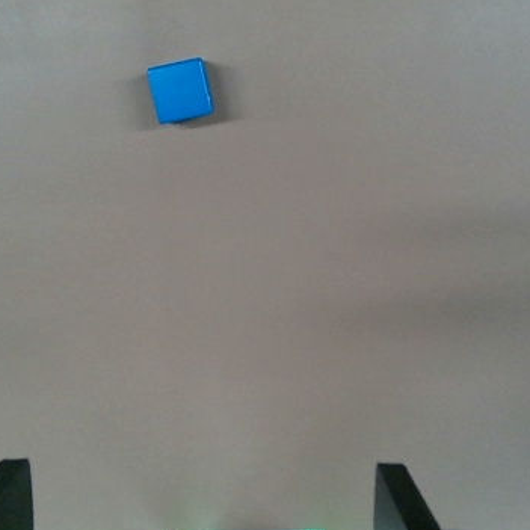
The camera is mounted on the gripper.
> To center the blue block at (178, 82) on the gripper's axis, what sideways and vertical motion is required?
Left 4.7 centimeters, then up 18.0 centimeters.
> How far must the jaws travel forward to reach the level of the blue block at (178, 82)?
38.0 centimeters.
